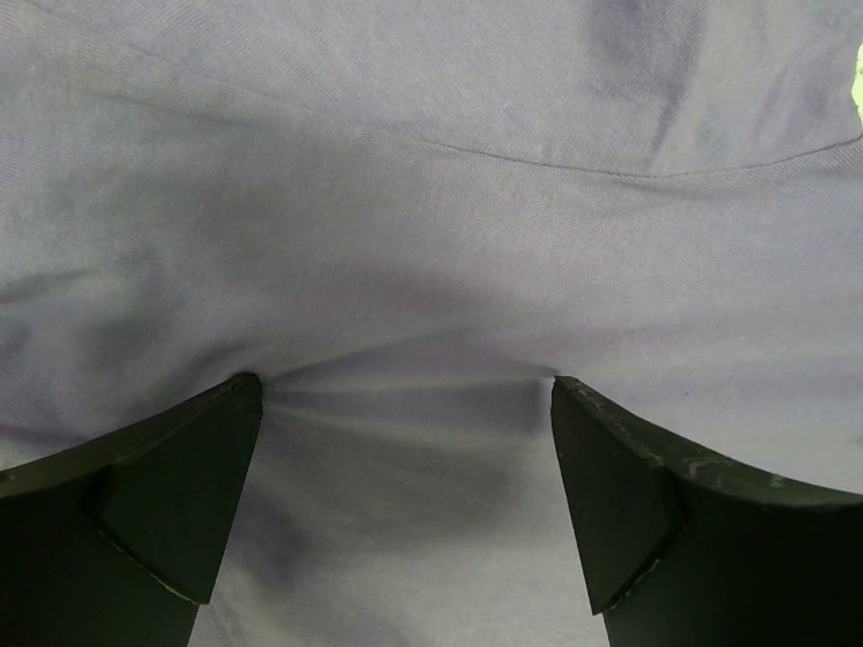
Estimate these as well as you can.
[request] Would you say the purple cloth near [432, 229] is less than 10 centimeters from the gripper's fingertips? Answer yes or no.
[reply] Yes.
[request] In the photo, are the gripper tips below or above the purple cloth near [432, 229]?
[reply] Below.
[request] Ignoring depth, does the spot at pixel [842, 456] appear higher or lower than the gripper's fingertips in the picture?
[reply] Lower.
